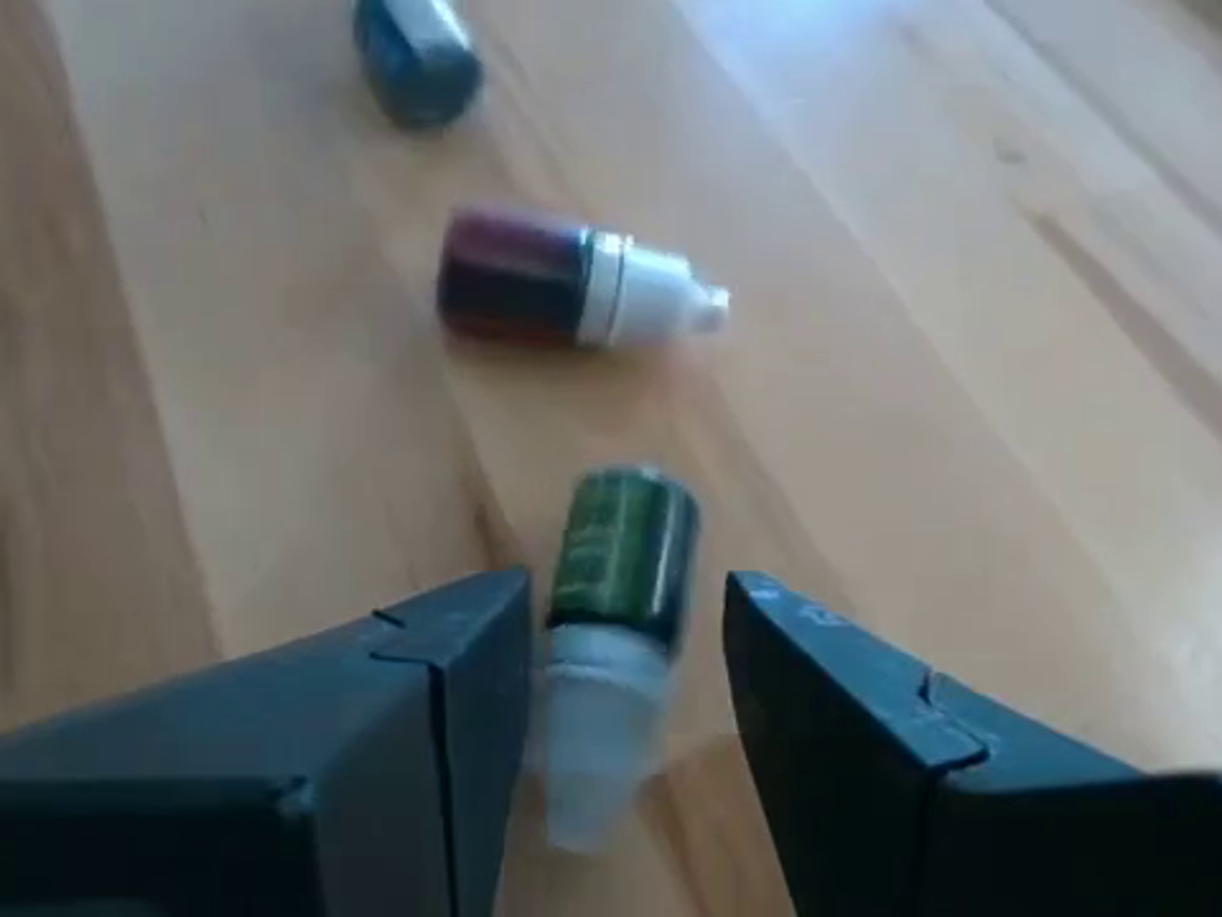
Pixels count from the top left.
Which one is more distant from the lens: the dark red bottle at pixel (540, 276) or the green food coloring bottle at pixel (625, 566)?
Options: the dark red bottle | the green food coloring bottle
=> the dark red bottle
